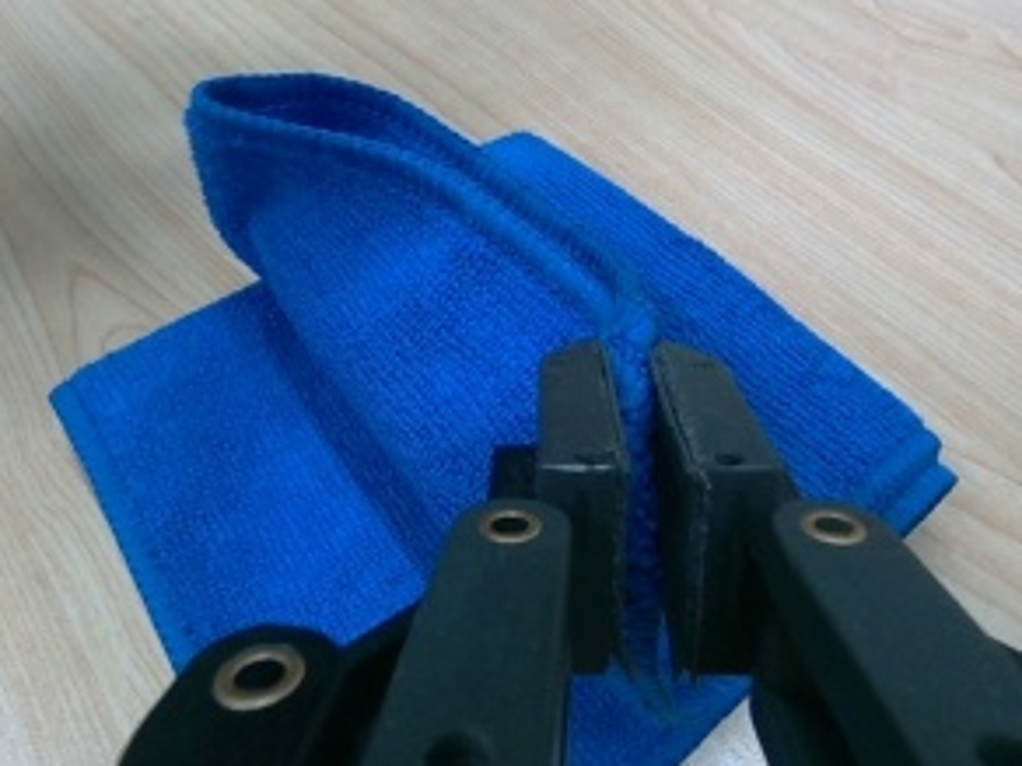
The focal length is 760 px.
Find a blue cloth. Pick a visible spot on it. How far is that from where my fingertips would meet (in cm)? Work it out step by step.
Where the fingertips would meet: pixel (618, 400), depth ≈ 11.2 cm
Blue cloth: pixel (288, 424), depth ≈ 16.8 cm
Forward = object depth - fingertip depth = 16.8 - 11.2 = 5.6 cm
Right of the fingertips ≈ -6.9 cm
Down from the fingertips ≈ 0.9 cm
Total distance = √(forward² + right² + down²) = √(5.6² + (-6.9)² + 0.9²) = 8.9 cm
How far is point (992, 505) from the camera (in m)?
0.168
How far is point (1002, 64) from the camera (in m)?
0.263
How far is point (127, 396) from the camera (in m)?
0.170
